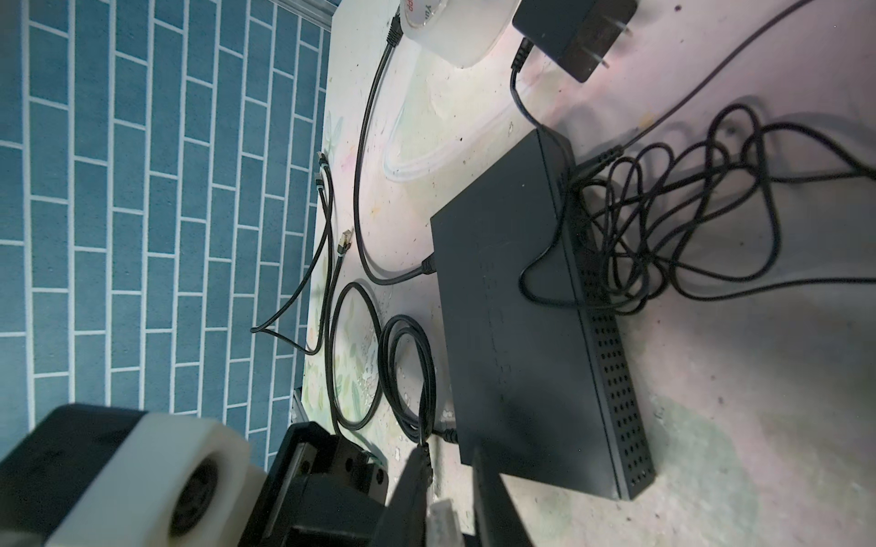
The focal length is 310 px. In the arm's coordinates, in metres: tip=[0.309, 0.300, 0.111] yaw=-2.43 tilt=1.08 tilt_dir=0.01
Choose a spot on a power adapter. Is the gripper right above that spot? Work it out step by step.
Power adapter: pixel (573, 29)
Spot straight below the gripper: (442, 462)
Offset right in the picture ~ 0.015 m
Offset up in the picture ~ 0.166 m
Picture right, in the arm's axes = (cos(yaw), sin(yaw)) = (cos(-2.43), sin(-2.43)) = (-0.757, -0.653)
Picture up, in the arm's axes = (-sin(yaw), cos(yaw)) = (0.653, -0.757)
Move = offset right * picture right + offset up * picture up = 0.015 * (-0.757, -0.653) + 0.166 * (0.653, -0.757) = (0.097, -0.135) m
Goal = tip + move = (0.309, 0.300) + (0.097, -0.135) = (0.406, 0.165) m
Distance to move = sqrt(0.097**2 + (-0.135)**2) = 0.166 m
Lined up (within 0.02 m)? 0.166 >= 0.02, so no
